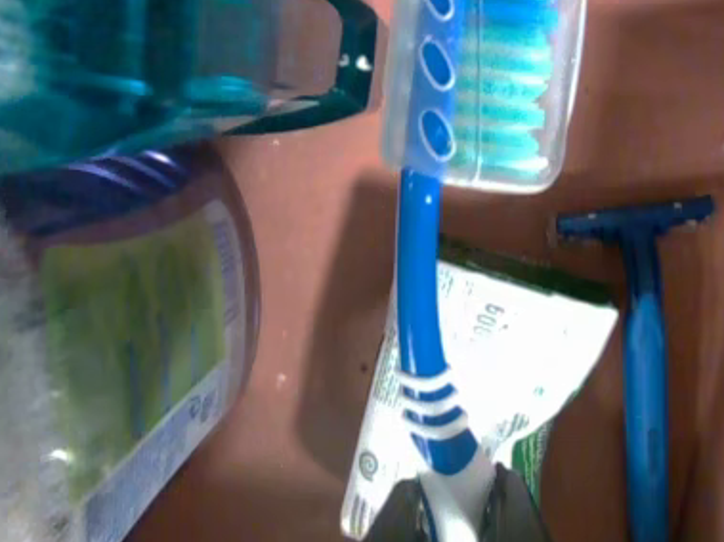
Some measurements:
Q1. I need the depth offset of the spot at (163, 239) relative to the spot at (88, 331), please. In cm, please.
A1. approx. 2.7cm

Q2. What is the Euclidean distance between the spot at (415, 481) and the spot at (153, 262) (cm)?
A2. approx. 6.8cm

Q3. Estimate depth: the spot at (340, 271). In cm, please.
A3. approx. 18.3cm

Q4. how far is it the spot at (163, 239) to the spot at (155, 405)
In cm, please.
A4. approx. 3.3cm

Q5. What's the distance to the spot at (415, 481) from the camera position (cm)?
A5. approx. 8.6cm

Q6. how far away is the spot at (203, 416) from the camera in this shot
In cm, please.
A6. approx. 15.0cm

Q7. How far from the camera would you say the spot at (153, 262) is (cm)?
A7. approx. 12.3cm

